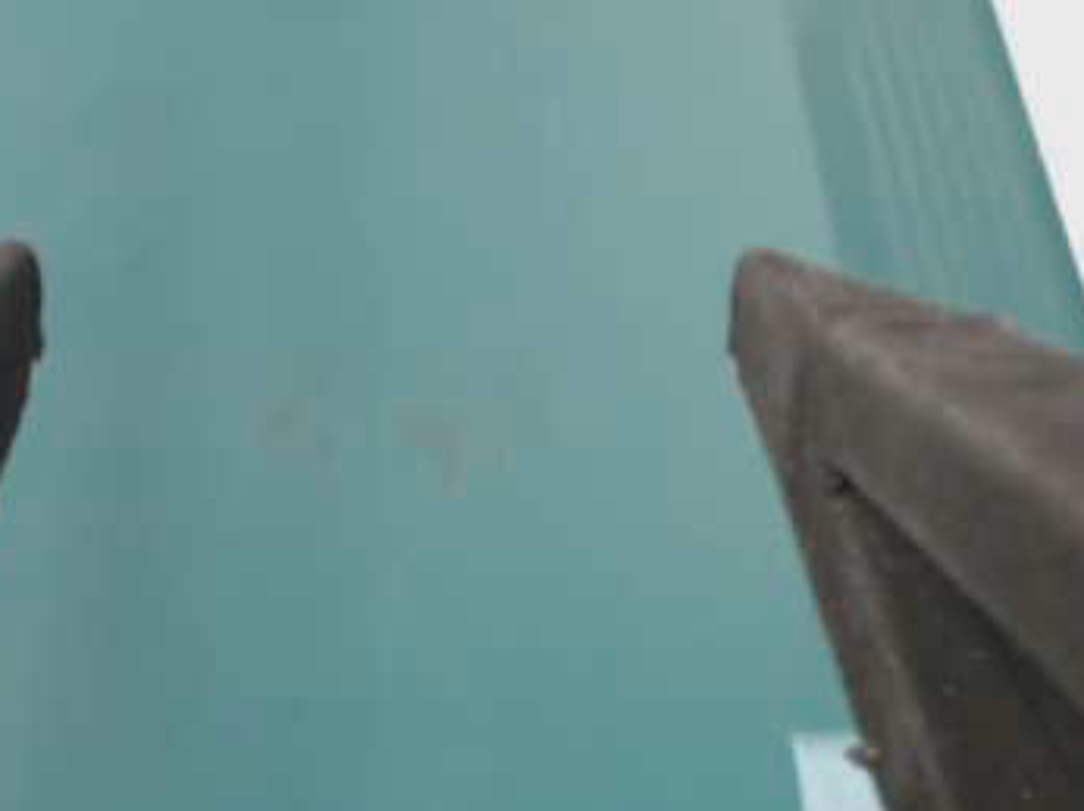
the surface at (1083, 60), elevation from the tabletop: 1.6 inches
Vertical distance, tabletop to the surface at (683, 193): 0.0 inches
